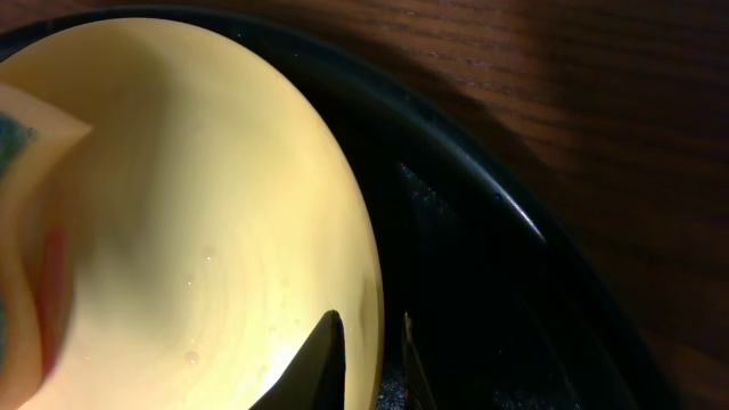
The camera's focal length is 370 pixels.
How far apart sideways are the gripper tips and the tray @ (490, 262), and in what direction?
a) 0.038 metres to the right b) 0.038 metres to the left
a) 0.038 metres to the right
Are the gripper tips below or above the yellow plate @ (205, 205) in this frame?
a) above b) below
b) below
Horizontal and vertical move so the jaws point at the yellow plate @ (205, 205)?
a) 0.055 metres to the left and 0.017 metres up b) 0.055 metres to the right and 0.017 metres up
a) 0.055 metres to the left and 0.017 metres up
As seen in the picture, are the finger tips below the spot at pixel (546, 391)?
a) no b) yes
a) no
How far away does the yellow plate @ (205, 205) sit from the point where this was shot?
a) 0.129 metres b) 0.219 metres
a) 0.129 metres
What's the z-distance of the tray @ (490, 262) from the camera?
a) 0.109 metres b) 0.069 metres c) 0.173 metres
a) 0.109 metres
